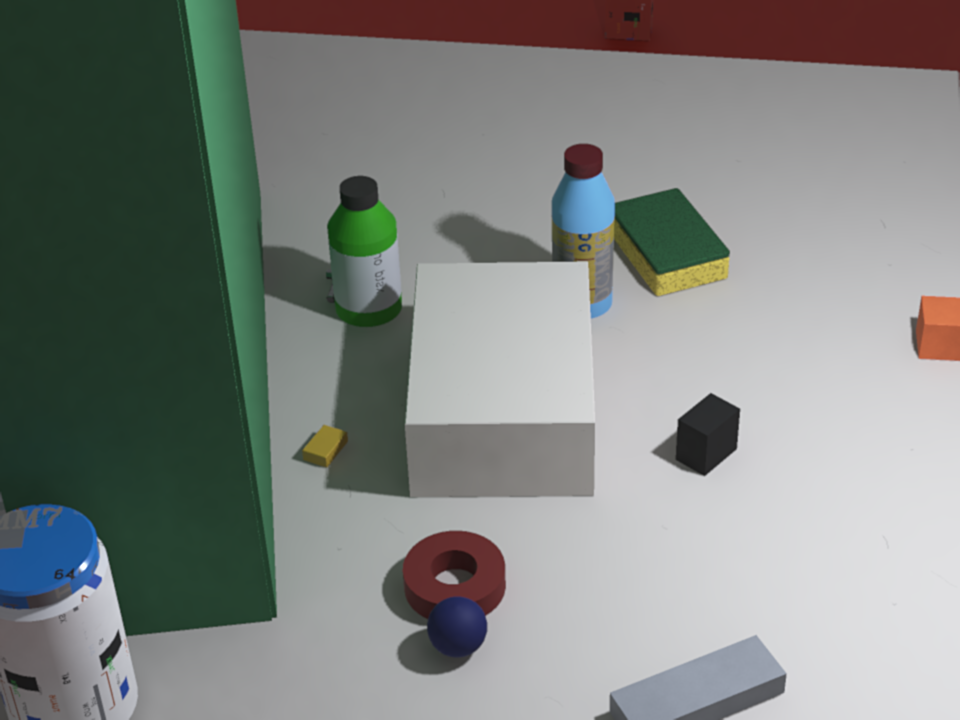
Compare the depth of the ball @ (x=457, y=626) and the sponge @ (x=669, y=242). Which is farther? The sponge.
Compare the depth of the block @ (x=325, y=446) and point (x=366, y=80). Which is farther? Point (x=366, y=80).
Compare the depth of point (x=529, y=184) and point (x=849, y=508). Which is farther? Point (x=529, y=184).
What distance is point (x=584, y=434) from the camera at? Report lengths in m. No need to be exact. 1.3 m.
